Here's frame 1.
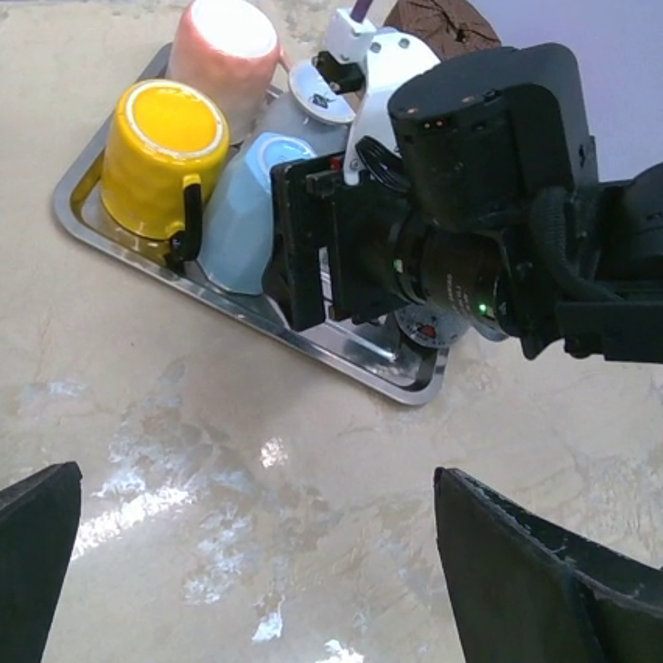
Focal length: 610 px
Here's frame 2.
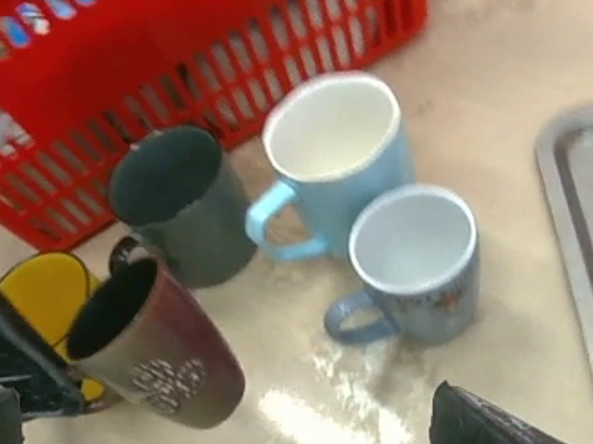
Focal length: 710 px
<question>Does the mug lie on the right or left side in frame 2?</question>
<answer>right</answer>
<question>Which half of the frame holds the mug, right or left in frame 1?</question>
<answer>left</answer>
